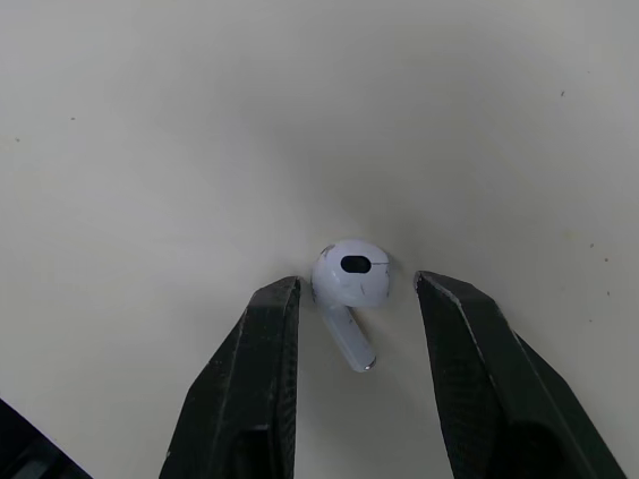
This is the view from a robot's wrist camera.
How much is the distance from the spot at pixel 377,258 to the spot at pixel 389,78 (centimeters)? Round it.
4 cm
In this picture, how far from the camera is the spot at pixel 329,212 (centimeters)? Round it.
10 cm
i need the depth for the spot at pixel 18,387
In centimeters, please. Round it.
11 cm
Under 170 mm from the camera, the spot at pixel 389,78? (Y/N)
Y
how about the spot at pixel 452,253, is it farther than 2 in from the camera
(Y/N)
Y
